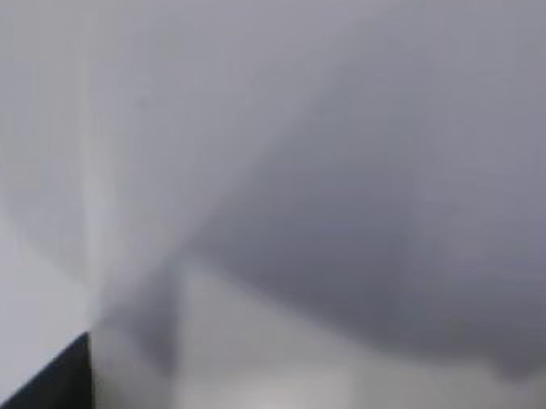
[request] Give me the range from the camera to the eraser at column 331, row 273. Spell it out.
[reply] Four inches
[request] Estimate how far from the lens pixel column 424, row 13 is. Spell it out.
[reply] Four inches
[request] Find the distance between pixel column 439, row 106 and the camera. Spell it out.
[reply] Four inches
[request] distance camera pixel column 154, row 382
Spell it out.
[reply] Four inches
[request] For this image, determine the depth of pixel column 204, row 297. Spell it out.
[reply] Four inches
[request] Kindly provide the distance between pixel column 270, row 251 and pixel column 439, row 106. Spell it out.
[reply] One inch
